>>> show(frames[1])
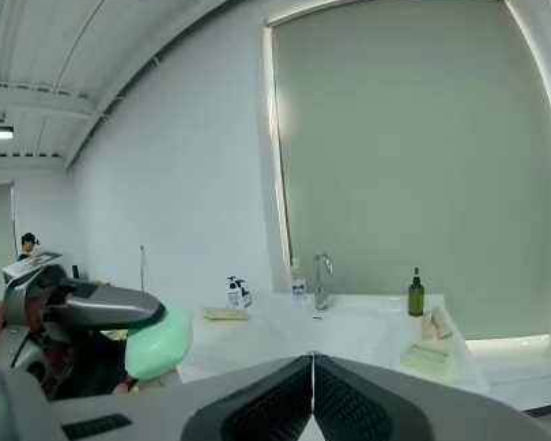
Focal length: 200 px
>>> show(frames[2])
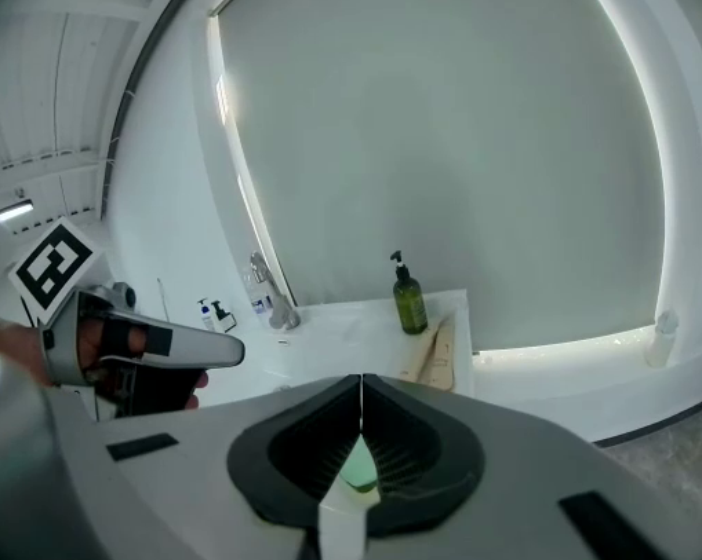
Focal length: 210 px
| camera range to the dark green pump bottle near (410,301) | 16 inches |
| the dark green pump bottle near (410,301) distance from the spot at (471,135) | 19 inches |
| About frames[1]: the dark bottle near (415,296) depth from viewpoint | 23 inches |
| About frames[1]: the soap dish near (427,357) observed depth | 14 inches |
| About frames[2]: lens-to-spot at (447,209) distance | 22 inches |
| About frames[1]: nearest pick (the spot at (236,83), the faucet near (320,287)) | The faucet near (320,287) |
